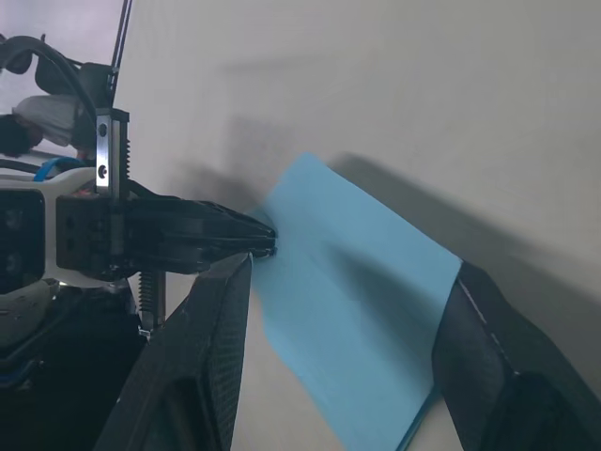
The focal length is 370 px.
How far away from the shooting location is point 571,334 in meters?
0.076

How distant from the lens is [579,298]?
0.075m

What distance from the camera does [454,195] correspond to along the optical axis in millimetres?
98

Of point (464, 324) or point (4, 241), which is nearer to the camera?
point (464, 324)

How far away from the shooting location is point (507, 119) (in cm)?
9.1

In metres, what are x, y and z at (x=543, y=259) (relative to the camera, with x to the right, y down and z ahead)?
(0.054, 0.008, 0.081)

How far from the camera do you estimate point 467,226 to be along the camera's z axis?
0.094 m

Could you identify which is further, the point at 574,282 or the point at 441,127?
the point at 441,127

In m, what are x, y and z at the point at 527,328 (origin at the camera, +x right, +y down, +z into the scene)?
(0.041, 0.019, 0.065)

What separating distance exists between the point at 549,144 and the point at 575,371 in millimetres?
49

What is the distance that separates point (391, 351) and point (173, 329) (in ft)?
0.189

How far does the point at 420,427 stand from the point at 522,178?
65 millimetres

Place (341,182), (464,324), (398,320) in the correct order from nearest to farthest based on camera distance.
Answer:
(464,324) → (398,320) → (341,182)

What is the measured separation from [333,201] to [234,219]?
5.4 cm

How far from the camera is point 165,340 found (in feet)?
0.211

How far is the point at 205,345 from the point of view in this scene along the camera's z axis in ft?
0.203

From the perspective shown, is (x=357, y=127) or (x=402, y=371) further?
(x=357, y=127)

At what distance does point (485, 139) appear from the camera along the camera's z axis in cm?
9.5

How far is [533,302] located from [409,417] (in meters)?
0.040

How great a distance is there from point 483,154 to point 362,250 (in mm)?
42

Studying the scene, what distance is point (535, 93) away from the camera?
86 mm

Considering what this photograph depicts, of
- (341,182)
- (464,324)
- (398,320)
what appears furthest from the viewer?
(341,182)

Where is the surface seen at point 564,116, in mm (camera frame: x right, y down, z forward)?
(59, -24, 81)
